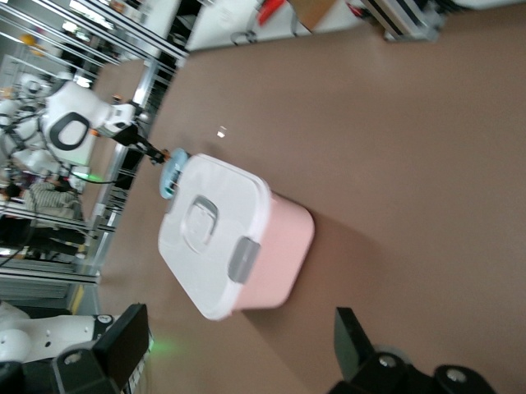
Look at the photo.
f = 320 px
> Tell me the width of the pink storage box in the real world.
23.3 cm
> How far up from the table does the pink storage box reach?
15.4 cm
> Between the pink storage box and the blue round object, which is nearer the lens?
the pink storage box
